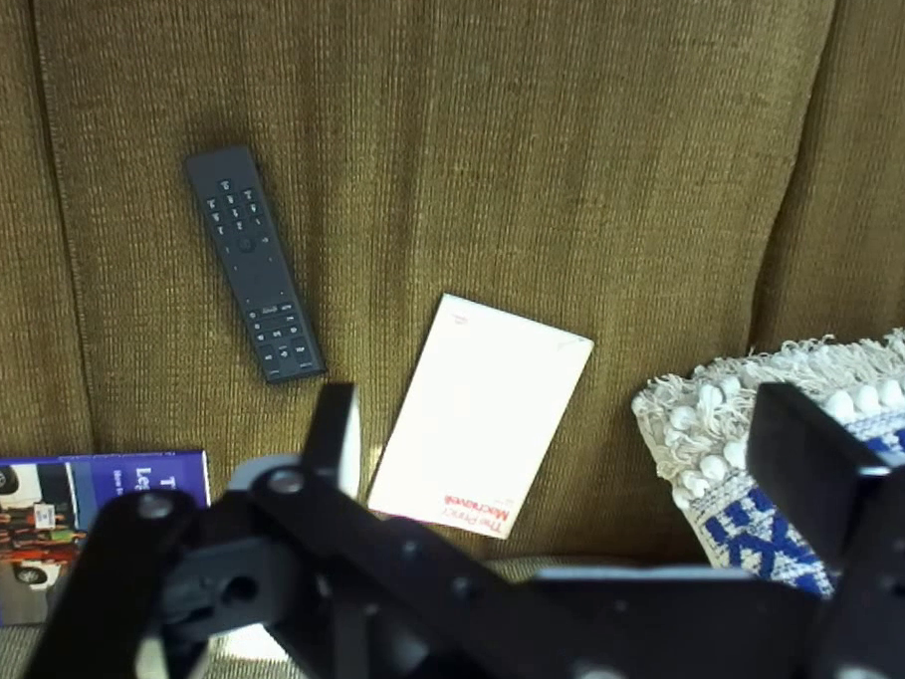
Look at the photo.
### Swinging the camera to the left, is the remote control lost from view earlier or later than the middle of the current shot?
Later

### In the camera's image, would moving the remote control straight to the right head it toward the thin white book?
Yes

